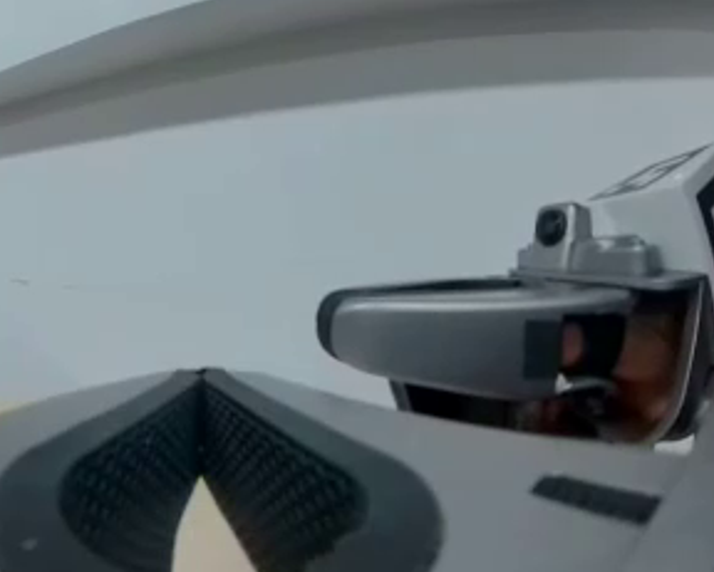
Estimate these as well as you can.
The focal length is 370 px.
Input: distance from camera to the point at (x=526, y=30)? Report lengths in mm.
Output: 605
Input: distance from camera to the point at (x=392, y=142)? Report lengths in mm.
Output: 625
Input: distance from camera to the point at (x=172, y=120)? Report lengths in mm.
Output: 629
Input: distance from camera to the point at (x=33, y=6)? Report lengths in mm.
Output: 454
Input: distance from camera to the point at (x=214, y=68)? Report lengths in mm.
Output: 618
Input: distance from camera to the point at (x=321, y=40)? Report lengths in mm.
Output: 612
